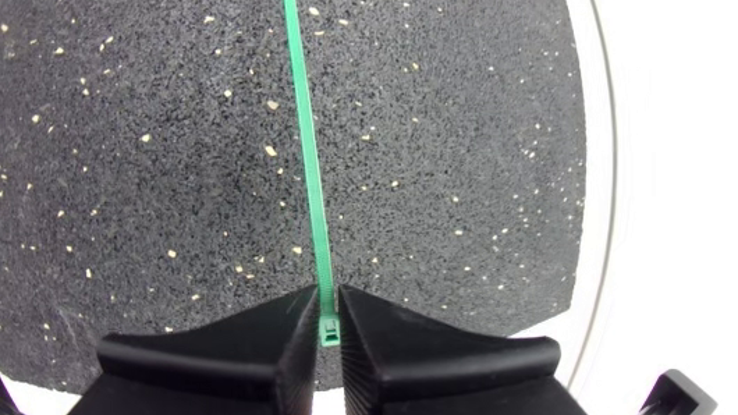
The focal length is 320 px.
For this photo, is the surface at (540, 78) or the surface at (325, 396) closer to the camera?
That's the surface at (325, 396).
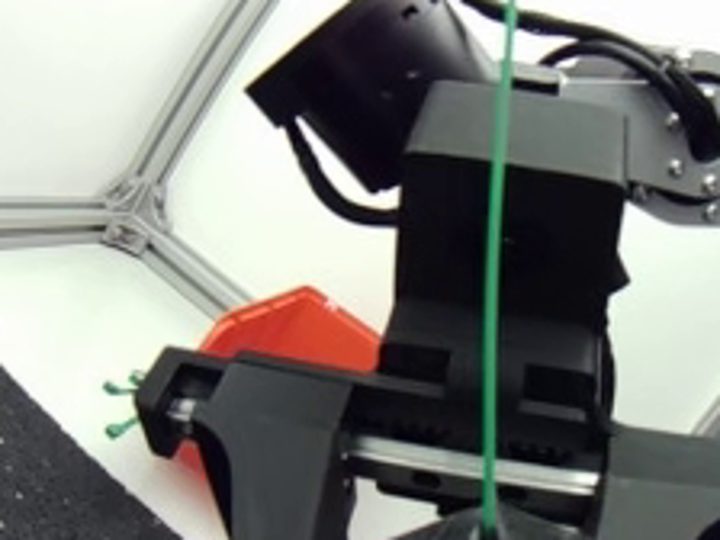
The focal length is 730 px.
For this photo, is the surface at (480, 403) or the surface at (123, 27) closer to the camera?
That's the surface at (480, 403).
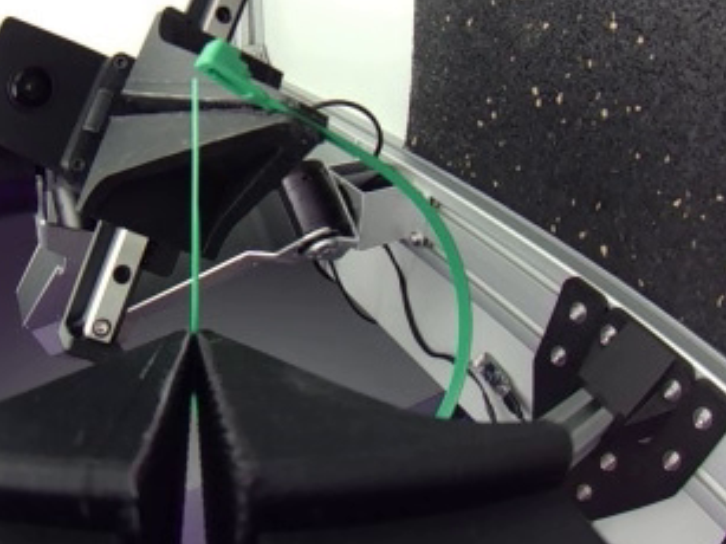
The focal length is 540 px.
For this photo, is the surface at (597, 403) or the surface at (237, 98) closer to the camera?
That's the surface at (237, 98).
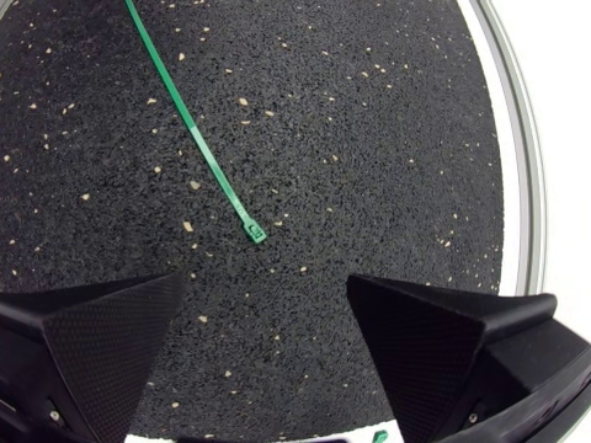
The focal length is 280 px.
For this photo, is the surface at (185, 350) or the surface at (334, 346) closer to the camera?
That's the surface at (185, 350).
